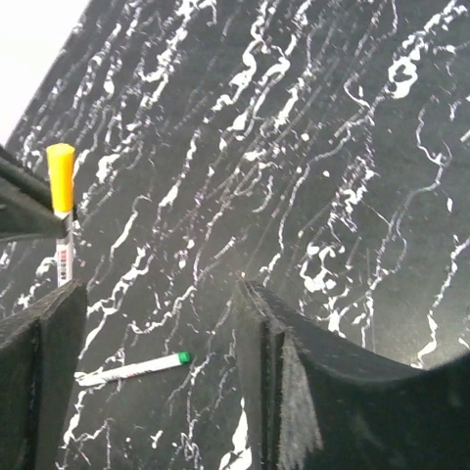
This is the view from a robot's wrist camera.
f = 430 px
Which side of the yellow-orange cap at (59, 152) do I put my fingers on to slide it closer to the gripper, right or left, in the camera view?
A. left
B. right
A. left
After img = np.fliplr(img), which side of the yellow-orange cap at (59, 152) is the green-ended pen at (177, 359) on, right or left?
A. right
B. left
B. left
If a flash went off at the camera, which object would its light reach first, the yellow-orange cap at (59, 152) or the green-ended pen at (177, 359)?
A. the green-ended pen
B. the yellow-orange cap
B. the yellow-orange cap
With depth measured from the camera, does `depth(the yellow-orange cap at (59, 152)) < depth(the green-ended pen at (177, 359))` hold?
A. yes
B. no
A. yes
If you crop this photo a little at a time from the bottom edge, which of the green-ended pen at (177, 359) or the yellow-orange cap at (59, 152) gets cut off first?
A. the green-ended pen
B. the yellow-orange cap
A. the green-ended pen
